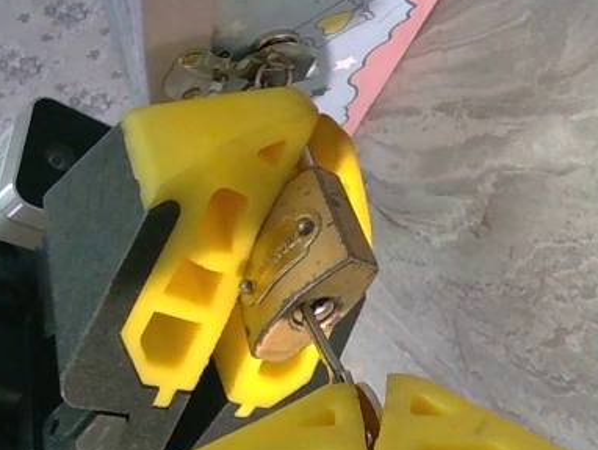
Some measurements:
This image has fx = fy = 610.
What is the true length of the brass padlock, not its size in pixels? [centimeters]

3.4

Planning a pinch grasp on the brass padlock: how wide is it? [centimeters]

2.4

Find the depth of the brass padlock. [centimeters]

10.9

